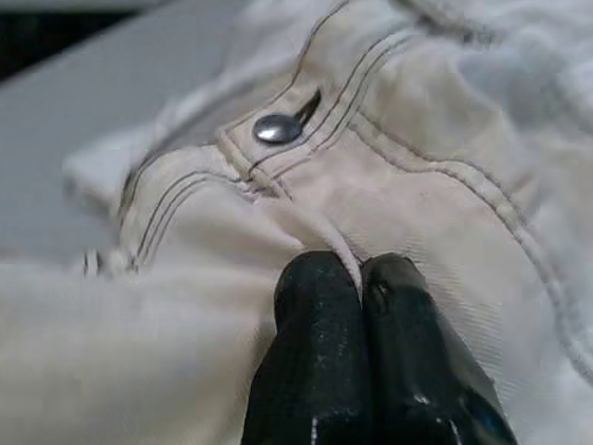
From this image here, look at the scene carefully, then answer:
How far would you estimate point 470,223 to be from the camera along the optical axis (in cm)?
10.4

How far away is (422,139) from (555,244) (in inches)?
1.61

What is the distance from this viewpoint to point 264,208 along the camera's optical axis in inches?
4.50

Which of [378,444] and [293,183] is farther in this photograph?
[293,183]

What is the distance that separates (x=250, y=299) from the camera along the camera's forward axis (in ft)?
0.33

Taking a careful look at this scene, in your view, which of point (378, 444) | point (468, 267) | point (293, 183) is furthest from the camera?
point (293, 183)

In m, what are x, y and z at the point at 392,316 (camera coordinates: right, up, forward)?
(0.014, -0.014, 0.070)

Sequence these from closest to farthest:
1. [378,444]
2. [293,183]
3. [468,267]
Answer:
[378,444] → [468,267] → [293,183]

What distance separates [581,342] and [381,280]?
0.05 meters

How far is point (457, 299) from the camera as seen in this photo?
9.4 cm

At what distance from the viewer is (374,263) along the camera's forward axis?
9.3 centimetres

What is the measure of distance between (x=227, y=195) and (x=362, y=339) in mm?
68

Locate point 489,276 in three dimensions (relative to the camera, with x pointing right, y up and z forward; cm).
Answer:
(3.9, -1.1, 9.6)

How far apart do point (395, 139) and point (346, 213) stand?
27 millimetres

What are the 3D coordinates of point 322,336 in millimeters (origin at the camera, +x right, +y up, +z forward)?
(3, -15, 64)

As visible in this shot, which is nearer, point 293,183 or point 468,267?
point 468,267

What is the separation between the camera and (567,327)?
99 millimetres

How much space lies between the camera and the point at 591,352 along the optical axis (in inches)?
3.89

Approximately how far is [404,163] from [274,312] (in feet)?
0.18

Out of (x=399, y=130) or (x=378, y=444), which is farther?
(x=399, y=130)

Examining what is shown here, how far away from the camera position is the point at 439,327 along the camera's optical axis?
0.222 ft

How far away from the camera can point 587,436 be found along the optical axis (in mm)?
88
